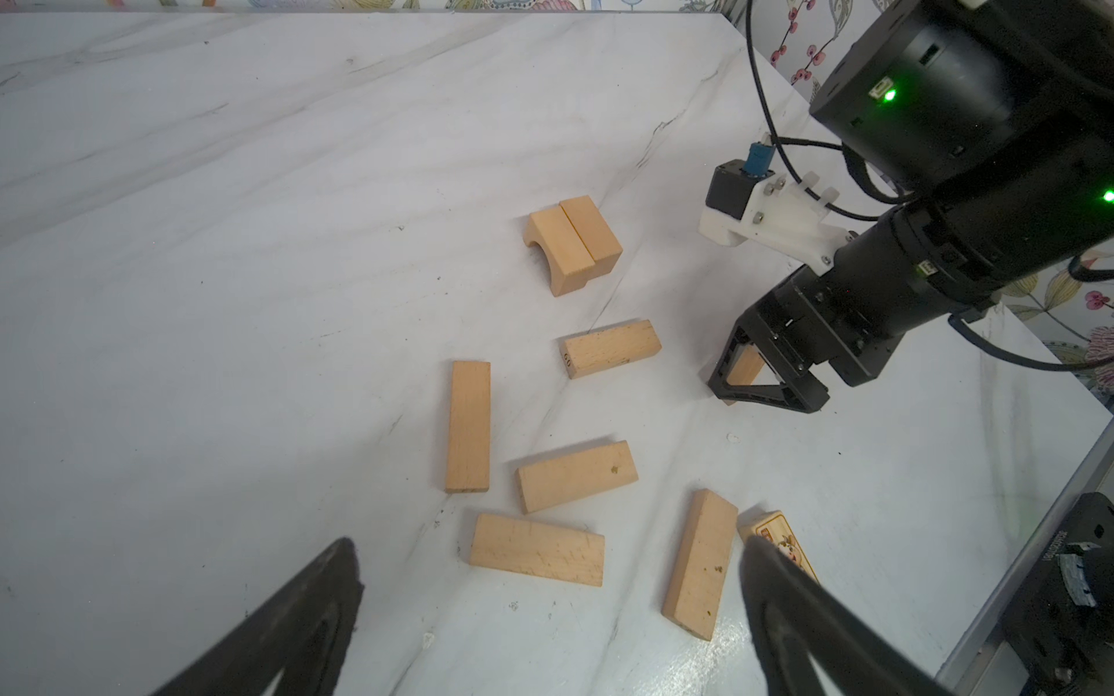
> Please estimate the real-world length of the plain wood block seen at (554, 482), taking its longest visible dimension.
7.5 cm.
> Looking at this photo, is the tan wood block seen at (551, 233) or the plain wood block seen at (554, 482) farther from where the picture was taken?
The tan wood block.
